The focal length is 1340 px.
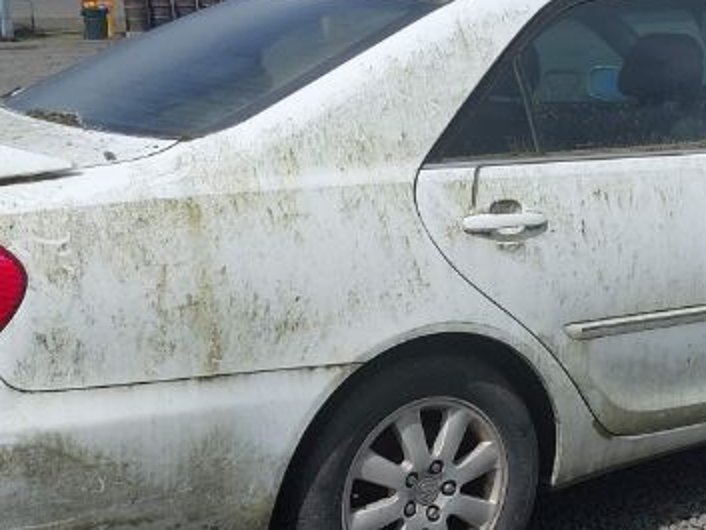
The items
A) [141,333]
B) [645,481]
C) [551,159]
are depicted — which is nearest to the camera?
[141,333]

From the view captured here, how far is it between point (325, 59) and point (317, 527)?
1.13 meters

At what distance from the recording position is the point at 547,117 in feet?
11.3

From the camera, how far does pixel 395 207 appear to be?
3123mm

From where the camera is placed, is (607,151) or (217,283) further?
(607,151)

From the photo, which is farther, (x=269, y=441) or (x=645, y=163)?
(x=645, y=163)

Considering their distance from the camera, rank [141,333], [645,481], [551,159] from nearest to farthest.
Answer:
[141,333] < [551,159] < [645,481]

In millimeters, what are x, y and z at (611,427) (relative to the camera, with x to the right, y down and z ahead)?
(688, 432, 3537)

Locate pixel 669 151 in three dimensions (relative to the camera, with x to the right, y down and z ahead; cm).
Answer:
(85, -31, 359)

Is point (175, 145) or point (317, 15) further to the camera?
point (317, 15)

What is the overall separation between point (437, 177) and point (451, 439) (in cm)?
64

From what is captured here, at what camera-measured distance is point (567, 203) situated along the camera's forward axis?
3341 millimetres

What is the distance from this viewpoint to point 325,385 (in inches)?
119

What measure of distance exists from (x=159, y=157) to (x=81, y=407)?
1.89ft

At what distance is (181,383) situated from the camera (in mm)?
2891

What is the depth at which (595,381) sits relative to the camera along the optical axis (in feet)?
11.3

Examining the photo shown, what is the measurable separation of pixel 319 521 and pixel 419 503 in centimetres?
29

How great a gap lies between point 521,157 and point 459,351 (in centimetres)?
52

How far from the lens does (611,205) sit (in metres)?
3.41

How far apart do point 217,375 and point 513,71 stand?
44.3 inches

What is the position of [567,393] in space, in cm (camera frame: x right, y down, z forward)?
(55, 33, 340)

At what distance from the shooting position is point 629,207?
3.44 m

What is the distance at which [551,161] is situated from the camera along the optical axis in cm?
338
